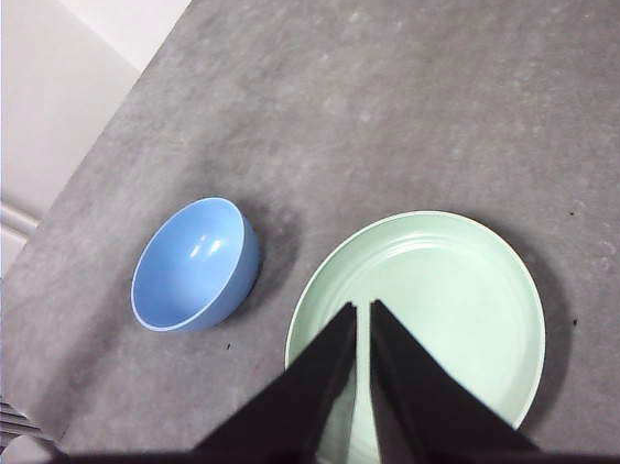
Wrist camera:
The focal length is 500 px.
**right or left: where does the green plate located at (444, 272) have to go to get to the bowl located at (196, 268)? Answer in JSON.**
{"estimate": "left"}

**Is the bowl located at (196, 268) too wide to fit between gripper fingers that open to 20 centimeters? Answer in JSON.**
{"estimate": false}

